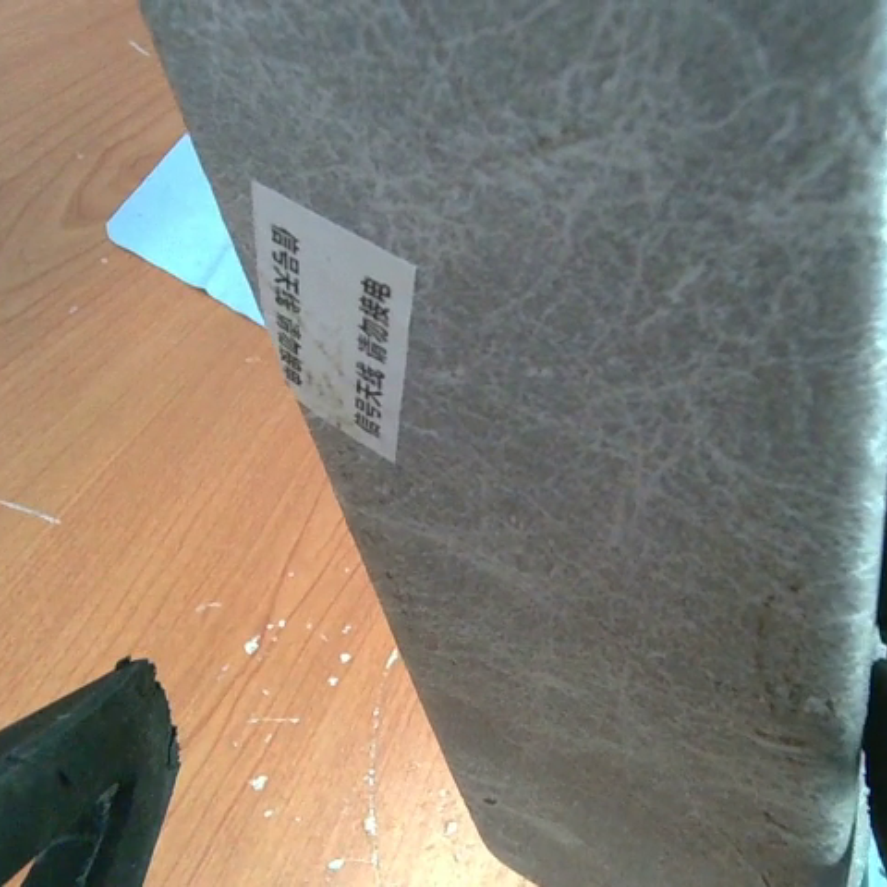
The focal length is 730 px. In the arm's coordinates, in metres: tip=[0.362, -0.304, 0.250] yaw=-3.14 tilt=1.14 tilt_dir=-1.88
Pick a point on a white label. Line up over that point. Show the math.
White label: at (335, 322)
Where the gripper would land: (151, 860)
Offset right in the image ~ -0.037 m (measured parallel to the ground, though from here the point appears right of the landing spot)
Offset up in the image ~ 0.039 m
Image right, in the arm's axes = (cos(yaw), sin(yaw)) = (cos(-3.14), sin(-3.14)) = (-1.000, -0.002)
Image up, in the arm's axes = (-sin(yaw), cos(yaw)) = (0.002, -1.000)
Move = offset right * image right + offset up * image up = -0.037 * (-1.000, -0.002) + 0.039 * (0.002, -1.000) = (0.037, -0.039) m
Target = tip + move = (0.362, -0.304) + (0.037, -0.039) = (0.399, -0.343) m
Distance to move = sqrt(0.037**2 + (-0.039)**2) = 0.054 m
Lined up before the move (within 0.02 m)? 0.054 >= 0.02, so no
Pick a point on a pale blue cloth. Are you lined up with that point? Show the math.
Pale blue cloth: at (194, 226)
Where the gripper would land: (151, 860)
Offset right in the image ~ -0.062 m (measured parallel to the ground, though from here the point appears right of the landing spot)
Offset up in the image ~ 0.307 m
Image right, in the arm's axes = (cos(yaw), sin(yaw)) = (cos(-3.14), sin(-3.14)) = (-1.000, -0.002)
Image up, in the arm's axes = (-sin(yaw), cos(yaw)) = (0.002, -1.000)
Move = offset right * image right + offset up * image up = -0.062 * (-1.000, -0.002) + 0.307 * (0.002, -1.000) = (0.063, -0.307) m
Target = tip + move = (0.362, -0.304) + (0.063, -0.307) = (0.425, -0.611) m
Distance to move = sqrt(0.063**2 + (-0.307)**2) = 0.313 m
Lined up (within 0.02 m)? 0.313 >= 0.02, so no
